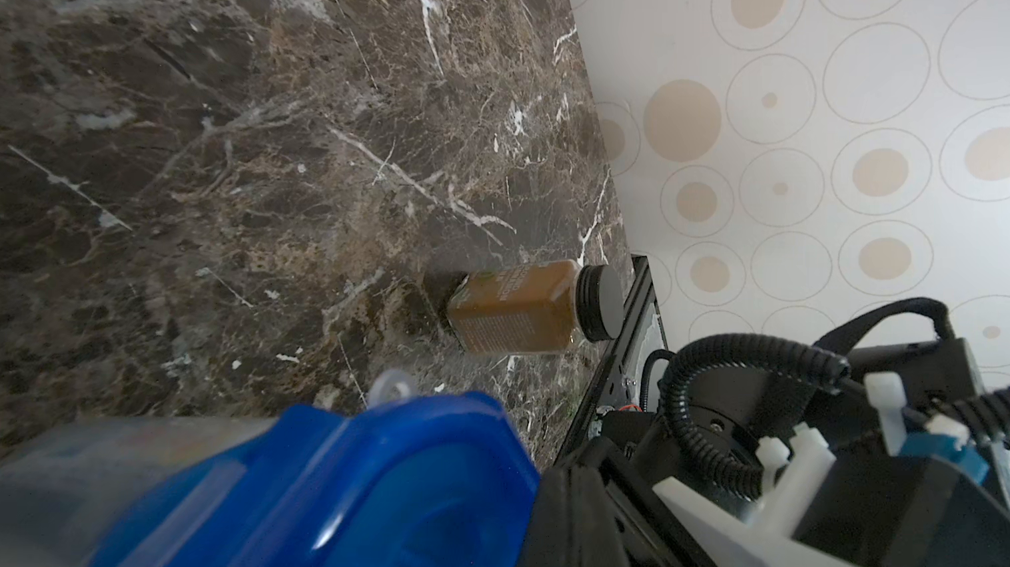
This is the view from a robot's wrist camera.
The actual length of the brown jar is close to 111 mm.
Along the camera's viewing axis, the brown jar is 263 mm out.
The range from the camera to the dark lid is 251 mm.
